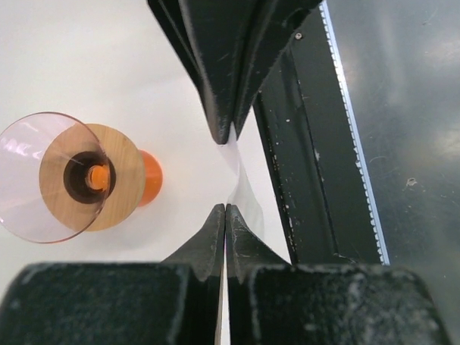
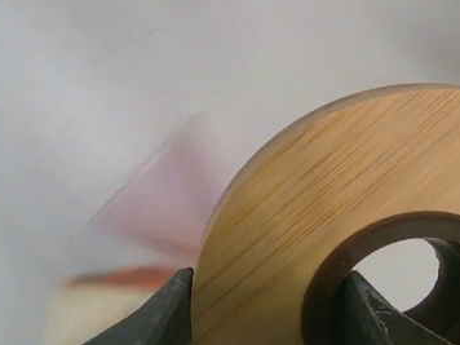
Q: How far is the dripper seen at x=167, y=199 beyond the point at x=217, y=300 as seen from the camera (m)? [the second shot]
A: My estimate is 0.287 metres.
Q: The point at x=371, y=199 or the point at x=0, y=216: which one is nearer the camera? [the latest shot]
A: The point at x=371, y=199.
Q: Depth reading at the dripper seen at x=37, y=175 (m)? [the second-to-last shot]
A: The dripper seen at x=37, y=175 sits about 0.316 metres away.
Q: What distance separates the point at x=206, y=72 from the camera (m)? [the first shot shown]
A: About 0.107 metres.
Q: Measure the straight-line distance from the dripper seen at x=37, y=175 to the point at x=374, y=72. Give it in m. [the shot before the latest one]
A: Looks like 0.469 metres.
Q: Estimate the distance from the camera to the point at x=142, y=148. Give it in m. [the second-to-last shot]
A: I'd estimate 0.466 metres.
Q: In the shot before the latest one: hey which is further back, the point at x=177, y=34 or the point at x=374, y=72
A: The point at x=374, y=72 sits farther back.
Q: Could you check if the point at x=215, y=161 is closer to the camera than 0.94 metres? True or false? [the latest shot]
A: true
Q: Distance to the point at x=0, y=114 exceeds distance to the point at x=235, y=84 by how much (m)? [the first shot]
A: 0.364 metres behind.
